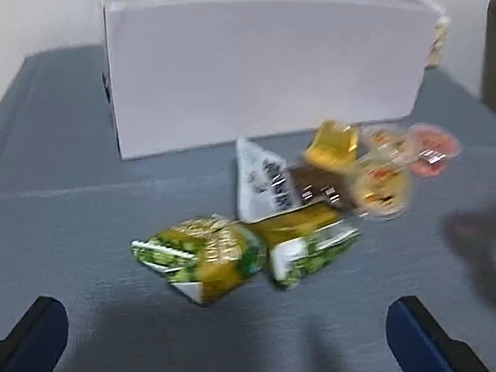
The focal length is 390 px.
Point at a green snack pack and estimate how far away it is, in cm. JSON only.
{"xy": [206, 256], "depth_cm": 18.8}
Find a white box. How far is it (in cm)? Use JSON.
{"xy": [203, 67], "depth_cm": 26.0}
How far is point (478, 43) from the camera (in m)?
0.66
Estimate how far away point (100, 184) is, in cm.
26.9
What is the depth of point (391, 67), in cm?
31.3
